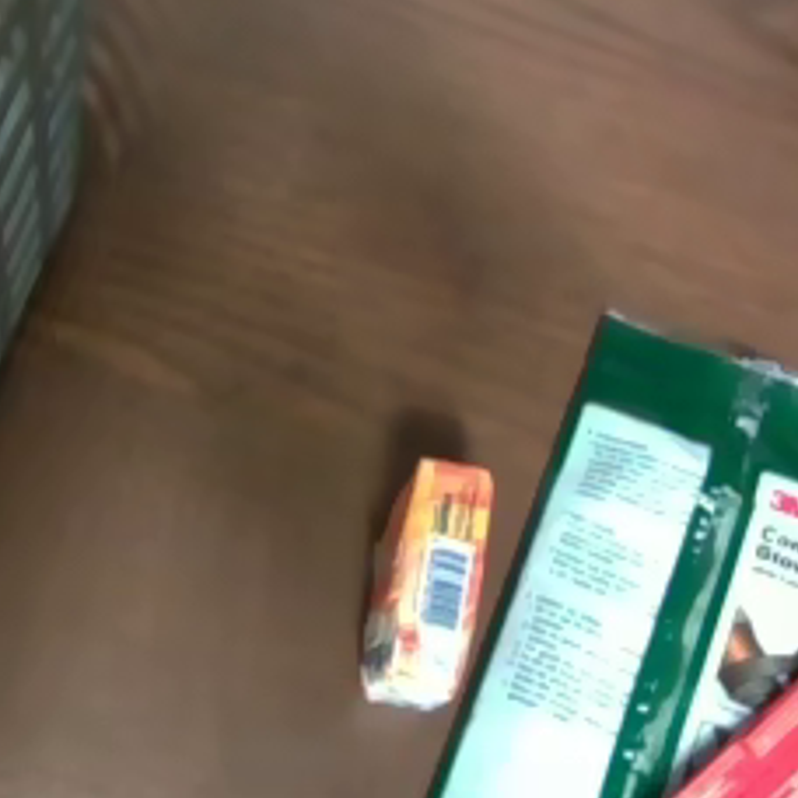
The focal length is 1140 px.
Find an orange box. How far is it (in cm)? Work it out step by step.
Position in the image: (425, 600)
Opposite edges: (407, 706), (446, 464)
Apparent size = √((446 − 407)² + (706 − 464)²) = 245 px
True size ≈ 7.8 cm
Depth = focal length × true size / apparent size = 1140 × 7.8 / 245 = 36.3 cm
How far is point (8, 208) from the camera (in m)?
0.320
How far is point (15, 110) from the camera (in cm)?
29.2
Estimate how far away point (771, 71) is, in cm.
53.5
